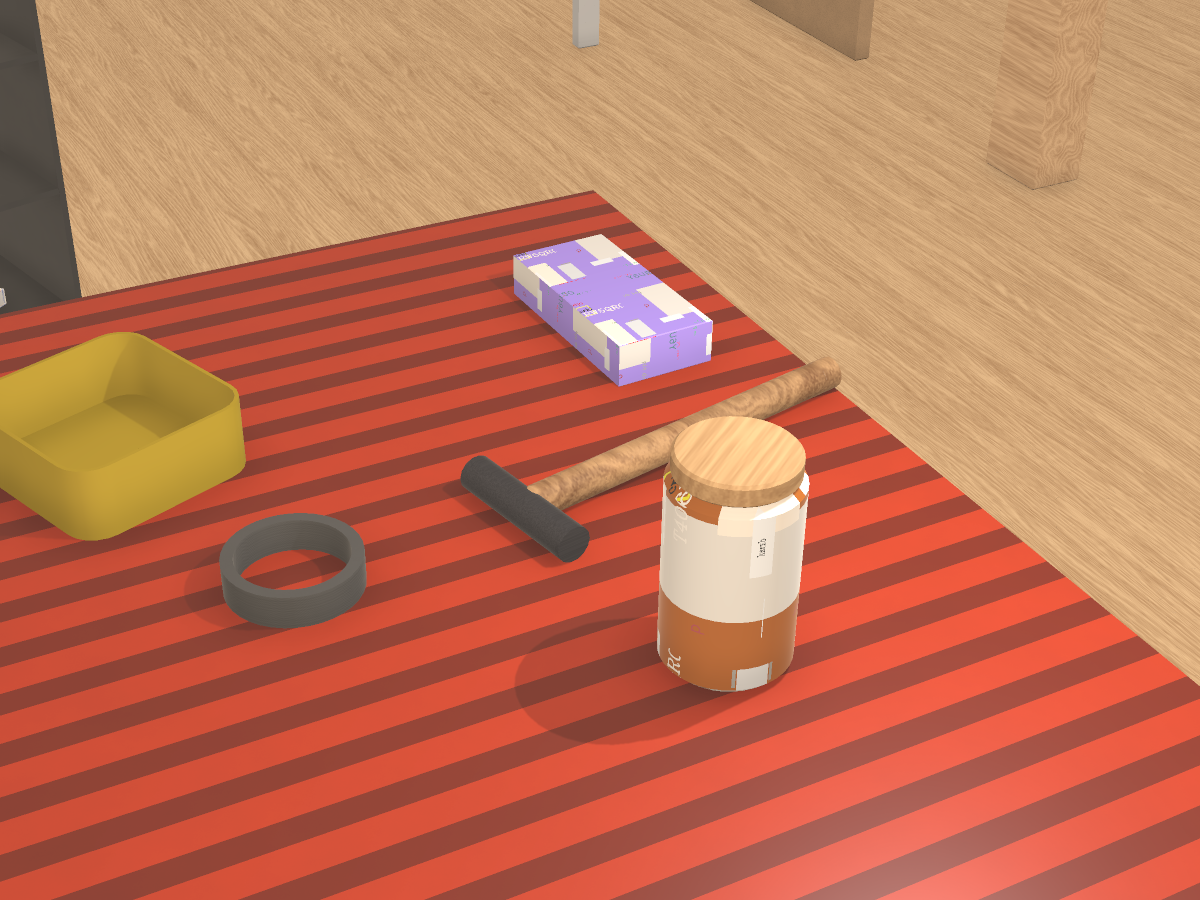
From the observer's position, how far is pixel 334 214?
11.890 ft

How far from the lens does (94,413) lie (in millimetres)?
1356

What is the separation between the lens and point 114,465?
120.6 cm

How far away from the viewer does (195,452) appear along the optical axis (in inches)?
49.48

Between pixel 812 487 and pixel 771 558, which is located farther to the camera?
pixel 812 487

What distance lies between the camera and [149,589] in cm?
118.2

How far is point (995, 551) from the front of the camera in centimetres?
123.1

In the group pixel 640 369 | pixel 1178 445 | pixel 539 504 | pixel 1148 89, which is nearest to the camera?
pixel 539 504

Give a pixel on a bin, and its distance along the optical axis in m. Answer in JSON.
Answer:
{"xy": [110, 421], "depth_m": 1.347}

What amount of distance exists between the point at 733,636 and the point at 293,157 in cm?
296.3

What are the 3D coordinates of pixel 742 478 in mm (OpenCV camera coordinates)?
(80, 16, 1029)

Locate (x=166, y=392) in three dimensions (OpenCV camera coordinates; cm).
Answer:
(-32.2, -4.3, 135.4)

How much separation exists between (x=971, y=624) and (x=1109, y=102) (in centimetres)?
328.4

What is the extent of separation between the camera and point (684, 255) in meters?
3.496

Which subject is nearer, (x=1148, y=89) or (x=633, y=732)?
(x=633, y=732)

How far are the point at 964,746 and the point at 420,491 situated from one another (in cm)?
42.6

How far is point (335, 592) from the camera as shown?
1151mm

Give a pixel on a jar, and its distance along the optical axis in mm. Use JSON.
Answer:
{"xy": [731, 552], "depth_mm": 1041}

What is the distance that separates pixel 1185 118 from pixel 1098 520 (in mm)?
1682
